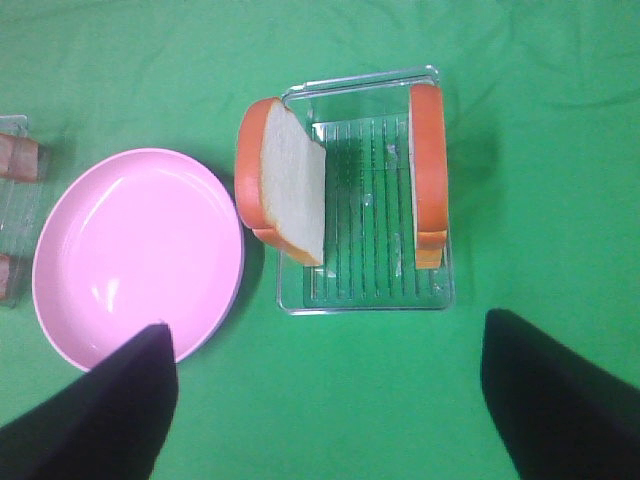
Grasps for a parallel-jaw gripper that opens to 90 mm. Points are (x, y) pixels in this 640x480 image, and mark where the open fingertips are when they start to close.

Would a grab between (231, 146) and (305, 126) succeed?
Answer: Yes

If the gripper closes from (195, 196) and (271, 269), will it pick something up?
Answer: No

